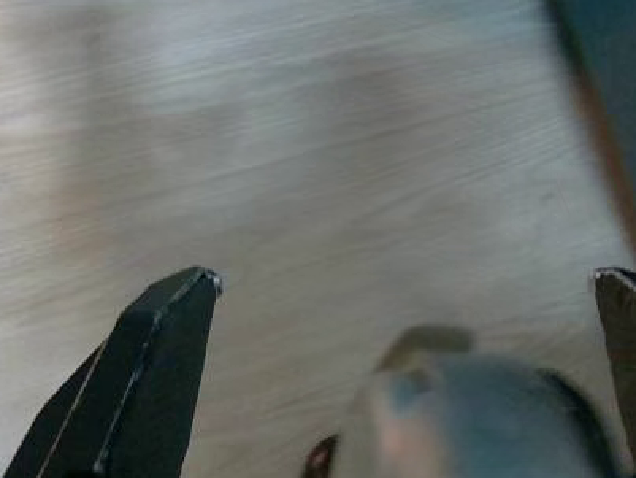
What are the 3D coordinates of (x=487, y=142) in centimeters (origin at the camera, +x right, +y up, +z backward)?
(14.4, 8.3, -53.9)

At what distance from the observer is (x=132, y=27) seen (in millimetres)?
505

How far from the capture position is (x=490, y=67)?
552 mm

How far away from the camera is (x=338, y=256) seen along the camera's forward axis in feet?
1.649

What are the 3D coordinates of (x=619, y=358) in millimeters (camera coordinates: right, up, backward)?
(47, -19, -99)

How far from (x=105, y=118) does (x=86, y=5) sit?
0.309 ft

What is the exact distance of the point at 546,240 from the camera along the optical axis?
53.3 cm

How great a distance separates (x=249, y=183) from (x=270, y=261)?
0.062 meters

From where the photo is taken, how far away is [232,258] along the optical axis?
48.8cm

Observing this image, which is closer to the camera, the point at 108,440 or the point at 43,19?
the point at 108,440

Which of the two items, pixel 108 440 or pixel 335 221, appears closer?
pixel 108 440

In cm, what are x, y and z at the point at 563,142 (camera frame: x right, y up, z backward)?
(21.6, 8.5, -55.1)

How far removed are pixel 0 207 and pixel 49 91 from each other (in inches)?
3.64

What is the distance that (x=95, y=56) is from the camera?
497 mm

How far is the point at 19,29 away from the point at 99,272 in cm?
19.6

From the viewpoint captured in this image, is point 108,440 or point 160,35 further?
point 160,35

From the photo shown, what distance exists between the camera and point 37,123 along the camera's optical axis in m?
0.481

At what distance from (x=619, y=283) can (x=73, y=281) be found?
426 mm

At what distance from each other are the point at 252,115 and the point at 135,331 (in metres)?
0.438

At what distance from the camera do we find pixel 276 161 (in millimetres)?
506

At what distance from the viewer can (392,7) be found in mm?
546
